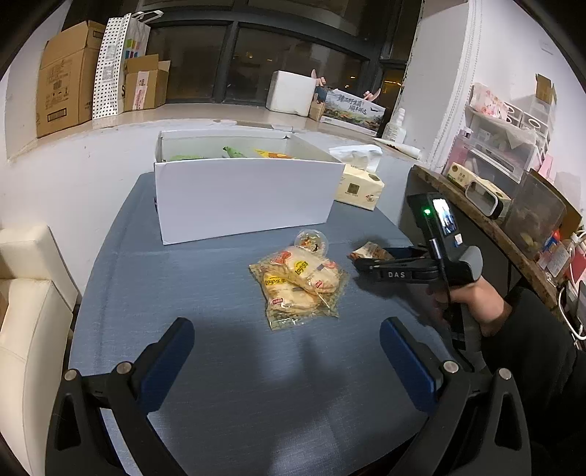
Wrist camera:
<question>hey which is further back, the spot at pixel (x=297, y=155) or the spot at pixel (x=133, y=262)</question>
<answer>The spot at pixel (x=297, y=155).</answer>
<question>How far away from the viewer does the small jelly cup at (x=311, y=240) sit?</question>
<answer>31.1 centimeters.</answer>
<question>How far does the camera sit from the white box at (x=241, y=194)?</question>
<answer>29.0 centimeters.</answer>
<question>From the camera, how far is the spot at pixel (x=436, y=88)?</question>
<answer>55.3 centimeters.</answer>
<question>Please report the distance between the lens and the spot at pixel (x=173, y=349).</question>
<answer>8.2 centimeters.</answer>
